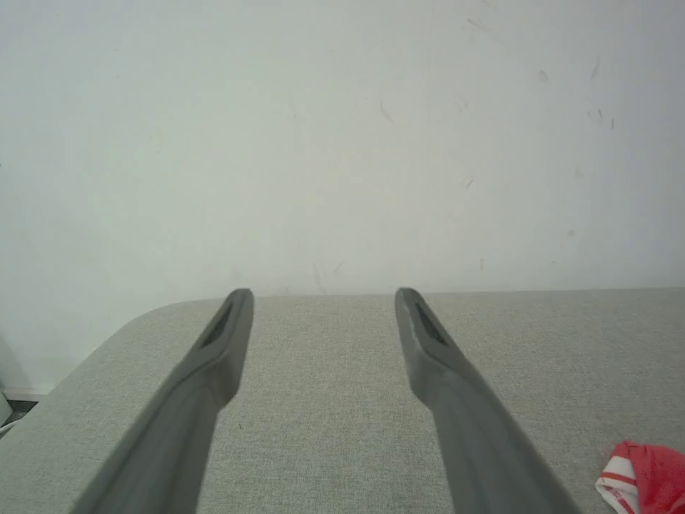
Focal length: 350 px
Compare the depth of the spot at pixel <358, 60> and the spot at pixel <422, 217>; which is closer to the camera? the spot at pixel <358, 60>
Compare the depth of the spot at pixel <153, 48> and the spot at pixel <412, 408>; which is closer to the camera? the spot at pixel <412, 408>
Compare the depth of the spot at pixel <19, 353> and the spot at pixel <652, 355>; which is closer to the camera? the spot at pixel <652, 355>
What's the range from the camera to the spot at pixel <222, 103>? 44.8 cm
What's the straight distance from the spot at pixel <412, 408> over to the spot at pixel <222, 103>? 42.0 cm
